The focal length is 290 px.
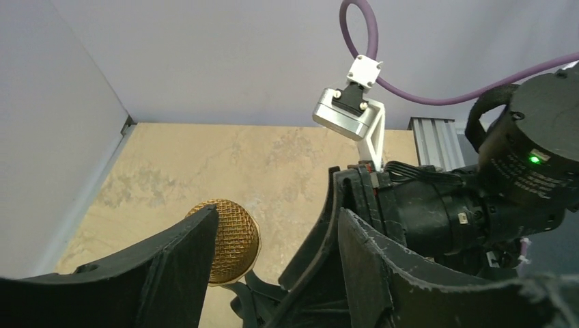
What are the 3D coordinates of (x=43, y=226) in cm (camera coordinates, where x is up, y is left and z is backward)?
(-11.7, 49.0, -56.7)

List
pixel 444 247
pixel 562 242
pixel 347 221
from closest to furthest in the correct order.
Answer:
pixel 347 221 < pixel 444 247 < pixel 562 242

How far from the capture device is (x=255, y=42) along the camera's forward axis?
59.6 cm

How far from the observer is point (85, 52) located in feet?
2.113

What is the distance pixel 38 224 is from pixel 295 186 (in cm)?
50.5

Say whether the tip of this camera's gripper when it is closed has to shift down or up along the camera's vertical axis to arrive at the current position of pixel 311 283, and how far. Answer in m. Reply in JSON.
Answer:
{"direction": "down", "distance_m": 0.044}

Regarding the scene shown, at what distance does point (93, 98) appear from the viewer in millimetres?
671

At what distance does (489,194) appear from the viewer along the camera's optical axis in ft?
0.601

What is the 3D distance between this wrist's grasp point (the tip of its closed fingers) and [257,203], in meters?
0.464

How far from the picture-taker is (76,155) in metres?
0.634

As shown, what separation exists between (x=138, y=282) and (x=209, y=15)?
0.595 metres

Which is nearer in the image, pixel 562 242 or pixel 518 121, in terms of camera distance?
pixel 518 121

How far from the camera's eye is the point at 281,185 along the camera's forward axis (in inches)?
24.72

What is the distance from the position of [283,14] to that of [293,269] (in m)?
0.469

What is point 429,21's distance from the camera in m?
0.526

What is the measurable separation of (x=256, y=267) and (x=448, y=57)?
0.547 metres

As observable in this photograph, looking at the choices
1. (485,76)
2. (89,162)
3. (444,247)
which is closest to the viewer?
(444,247)

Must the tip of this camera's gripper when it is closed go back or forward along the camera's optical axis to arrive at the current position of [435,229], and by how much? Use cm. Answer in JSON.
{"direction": "forward", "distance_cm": 3.8}

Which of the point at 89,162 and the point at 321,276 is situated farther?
the point at 89,162

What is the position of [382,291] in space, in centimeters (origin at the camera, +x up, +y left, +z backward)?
(-3.4, -2.4, -7.9)

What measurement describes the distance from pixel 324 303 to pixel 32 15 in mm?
701

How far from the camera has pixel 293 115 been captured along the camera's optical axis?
2.424 ft

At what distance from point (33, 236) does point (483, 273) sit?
2.659 feet

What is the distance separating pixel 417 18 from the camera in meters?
0.524

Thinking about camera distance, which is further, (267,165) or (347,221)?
(267,165)

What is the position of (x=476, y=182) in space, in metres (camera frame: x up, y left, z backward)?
(-0.011, -0.119, -0.189)

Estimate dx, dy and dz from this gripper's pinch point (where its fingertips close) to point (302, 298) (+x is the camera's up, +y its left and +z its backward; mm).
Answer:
(-54, -13, -25)
